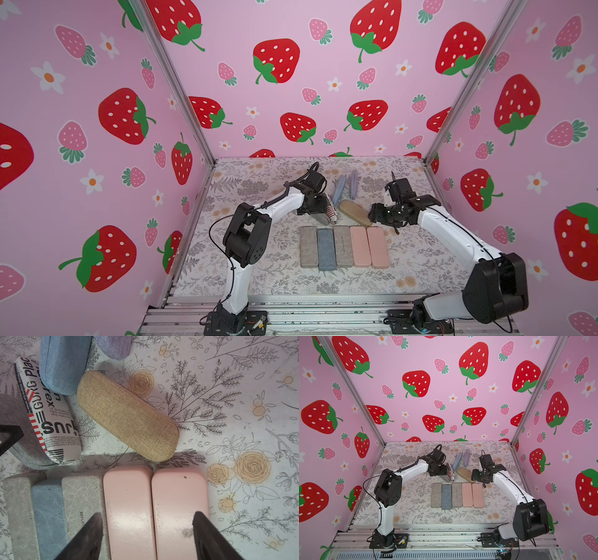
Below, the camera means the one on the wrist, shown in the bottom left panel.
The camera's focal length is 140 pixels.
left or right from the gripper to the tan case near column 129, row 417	left
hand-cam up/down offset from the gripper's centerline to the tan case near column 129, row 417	up 3.2 centimetres
